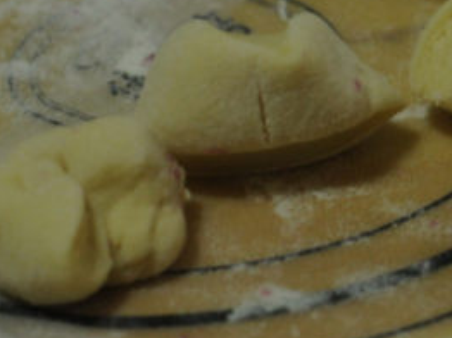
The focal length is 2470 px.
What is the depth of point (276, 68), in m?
0.38
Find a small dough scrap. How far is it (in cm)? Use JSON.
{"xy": [259, 95], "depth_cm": 38.0}
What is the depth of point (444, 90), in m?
0.39
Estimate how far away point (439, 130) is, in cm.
39.9
